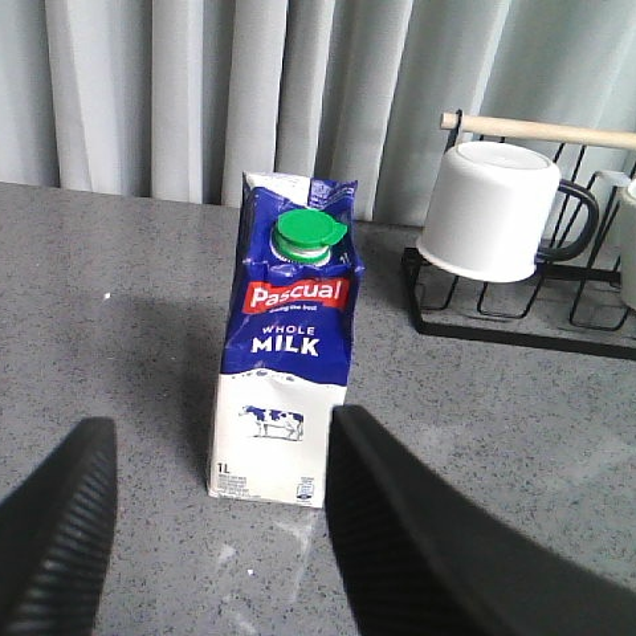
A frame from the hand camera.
Is the cup most distant from the left or right edge of the photo?
Answer: left
If the gripper is at the image centre, which way, right or left, must it move in the image to get away from the cup?
Answer: left
